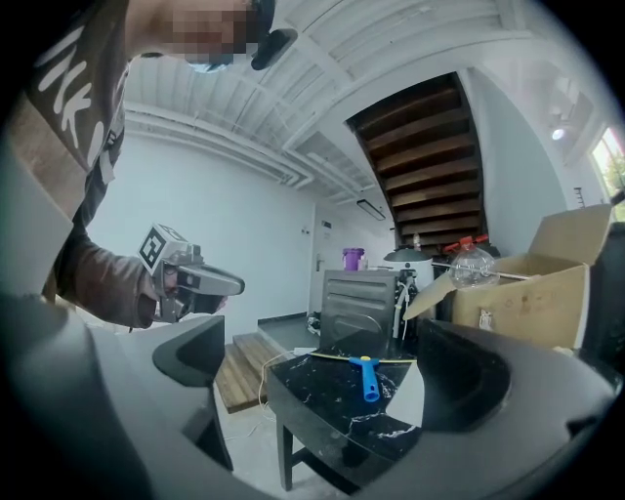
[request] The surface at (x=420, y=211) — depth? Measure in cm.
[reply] 180.7 cm
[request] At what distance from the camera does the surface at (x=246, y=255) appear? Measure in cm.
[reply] 188.6 cm
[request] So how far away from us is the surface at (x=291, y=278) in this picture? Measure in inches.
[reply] 93.2 in
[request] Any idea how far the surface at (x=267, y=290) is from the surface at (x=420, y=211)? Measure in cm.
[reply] 249.8 cm
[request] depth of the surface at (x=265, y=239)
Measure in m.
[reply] 2.092 m
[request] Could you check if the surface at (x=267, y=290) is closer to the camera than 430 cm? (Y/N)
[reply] Y
